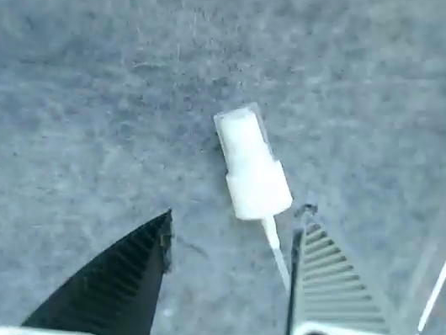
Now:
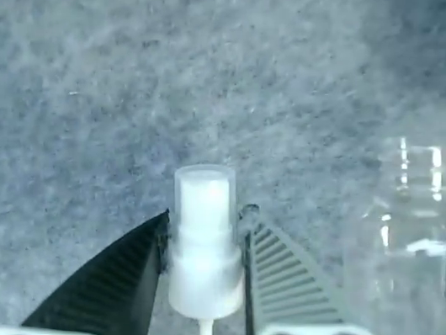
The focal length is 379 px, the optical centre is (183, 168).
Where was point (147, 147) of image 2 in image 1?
[313, 57]
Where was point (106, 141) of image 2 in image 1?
[280, 38]
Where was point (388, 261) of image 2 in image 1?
out of view
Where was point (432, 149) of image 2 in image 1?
out of view
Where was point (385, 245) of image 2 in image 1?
out of view
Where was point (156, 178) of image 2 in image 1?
[306, 88]
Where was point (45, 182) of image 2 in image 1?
[205, 53]
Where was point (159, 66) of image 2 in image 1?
out of view
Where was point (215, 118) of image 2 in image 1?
[384, 55]
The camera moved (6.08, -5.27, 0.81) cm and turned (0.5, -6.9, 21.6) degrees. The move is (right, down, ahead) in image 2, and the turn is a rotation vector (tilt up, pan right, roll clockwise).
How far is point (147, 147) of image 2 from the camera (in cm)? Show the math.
Same point in image 1: (313, 57)
Lens distortion: small
Corrected for the turn = (313, 57) rotated by (-0.5, 6.9, -21.6) degrees = (312, 6)
Disparity in x = 312 - 147 = 165 px
Pixels from centre = 312 - 183 = 129 px
Depth = (focal length × move right - pixels from centre × move ahead) / disparity = (379 × 6.08 - 129 × 0.81) / 165 = (2304.32 - 104.49) / 165 = 2199.83 / 165 = 13.3 cm
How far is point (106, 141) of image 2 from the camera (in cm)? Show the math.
Same point in image 1: (280, 38)
Lens distortion: small
Corrected for the turn = (280, 38) rotated by (-0.5, 6.9, -21.6) degrees = (272, 2)
Disparity in x = 272 - 106 = 166 px
Pixels from centre = 272 - 183 = 89 px
Depth = (focal length × move right - pixels from centre × move ahead) / disparity = (379 × 6.08 - 89 × 0.81) / 166 = (2304.32 - 72.09) / 166 = 2232.23 / 166 = 13.4 cm
